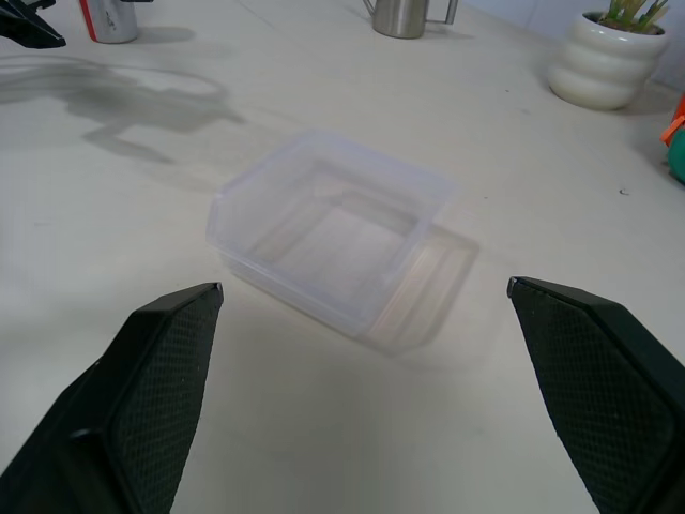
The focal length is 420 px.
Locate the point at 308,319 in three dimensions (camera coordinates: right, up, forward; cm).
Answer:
(-1.3, -3.5, 23.0)

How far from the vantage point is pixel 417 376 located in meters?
0.211

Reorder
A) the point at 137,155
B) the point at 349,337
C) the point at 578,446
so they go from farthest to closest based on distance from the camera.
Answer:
the point at 137,155 > the point at 349,337 > the point at 578,446

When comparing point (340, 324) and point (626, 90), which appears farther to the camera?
point (626, 90)

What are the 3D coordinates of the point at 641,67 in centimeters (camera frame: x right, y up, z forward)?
(33.7, 20.4, 45.2)

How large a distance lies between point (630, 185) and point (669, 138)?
65 mm

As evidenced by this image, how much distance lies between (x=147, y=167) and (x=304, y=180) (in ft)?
0.385

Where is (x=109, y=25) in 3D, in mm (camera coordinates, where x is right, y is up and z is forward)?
(-239, 246, 447)

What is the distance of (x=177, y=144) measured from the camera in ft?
1.107

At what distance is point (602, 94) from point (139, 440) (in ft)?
1.866

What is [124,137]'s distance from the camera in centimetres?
33.7

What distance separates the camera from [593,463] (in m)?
0.071

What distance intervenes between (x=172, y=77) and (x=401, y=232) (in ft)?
0.973

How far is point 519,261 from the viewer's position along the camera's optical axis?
282mm

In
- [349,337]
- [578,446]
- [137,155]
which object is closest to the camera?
[578,446]

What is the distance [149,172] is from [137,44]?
25.9cm

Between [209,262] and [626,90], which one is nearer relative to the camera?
[209,262]

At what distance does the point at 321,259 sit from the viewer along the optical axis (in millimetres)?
267

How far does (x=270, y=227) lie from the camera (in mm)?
280

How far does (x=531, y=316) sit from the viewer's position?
0.308 feet

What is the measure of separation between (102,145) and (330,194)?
7.20 inches

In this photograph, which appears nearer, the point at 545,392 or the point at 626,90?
the point at 545,392

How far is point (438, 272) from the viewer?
26.8 centimetres
